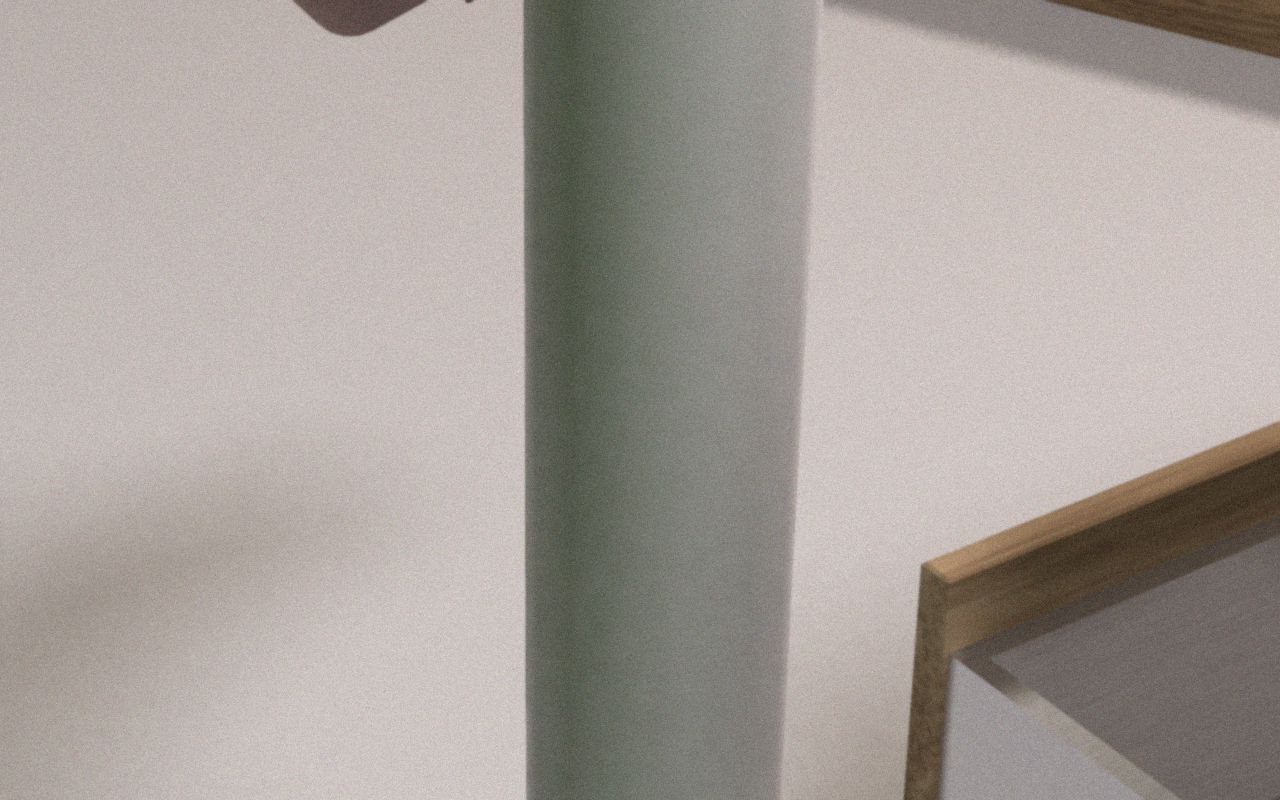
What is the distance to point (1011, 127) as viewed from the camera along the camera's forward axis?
4.727ft

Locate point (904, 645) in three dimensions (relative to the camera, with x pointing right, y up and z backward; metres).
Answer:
(0.093, -0.086, -1.072)

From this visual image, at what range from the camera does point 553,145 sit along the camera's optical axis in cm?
54.3

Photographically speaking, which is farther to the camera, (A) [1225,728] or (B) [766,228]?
(A) [1225,728]

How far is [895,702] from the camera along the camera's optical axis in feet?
3.419

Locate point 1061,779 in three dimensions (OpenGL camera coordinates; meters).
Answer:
(0.114, -0.102, -0.822)

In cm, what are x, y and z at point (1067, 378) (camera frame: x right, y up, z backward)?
(17.4, 0.9, -123.6)

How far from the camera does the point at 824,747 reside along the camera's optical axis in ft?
3.345

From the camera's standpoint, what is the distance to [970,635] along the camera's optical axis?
33.51 inches

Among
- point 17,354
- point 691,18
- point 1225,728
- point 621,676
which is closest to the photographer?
point 691,18

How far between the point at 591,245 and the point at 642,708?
0.102 m

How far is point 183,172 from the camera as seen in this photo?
1.386 metres

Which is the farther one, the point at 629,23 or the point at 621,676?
the point at 621,676

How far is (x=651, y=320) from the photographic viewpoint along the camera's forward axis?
550 mm

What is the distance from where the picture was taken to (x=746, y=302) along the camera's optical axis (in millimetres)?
553

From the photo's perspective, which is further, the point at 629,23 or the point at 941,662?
the point at 941,662

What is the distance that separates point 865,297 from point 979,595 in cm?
45.8

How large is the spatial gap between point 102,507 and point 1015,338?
38.4 centimetres

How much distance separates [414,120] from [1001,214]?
28.3 centimetres

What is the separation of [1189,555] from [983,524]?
0.249 metres

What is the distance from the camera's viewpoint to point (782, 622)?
0.607 metres

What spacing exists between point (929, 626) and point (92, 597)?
0.367m

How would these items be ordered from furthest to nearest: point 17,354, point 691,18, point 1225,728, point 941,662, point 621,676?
point 17,354
point 1225,728
point 941,662
point 621,676
point 691,18
